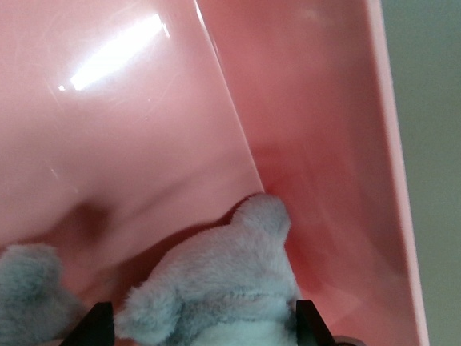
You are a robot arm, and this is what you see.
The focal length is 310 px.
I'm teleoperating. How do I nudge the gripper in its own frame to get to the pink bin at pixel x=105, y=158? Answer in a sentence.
You'd move 1.9 in to the left, 3.1 in up and 0.0 in forward.
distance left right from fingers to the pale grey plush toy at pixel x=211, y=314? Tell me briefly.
From here, 0.2 in to the right.
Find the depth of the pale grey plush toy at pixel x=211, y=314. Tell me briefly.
Close to 5.1 in.
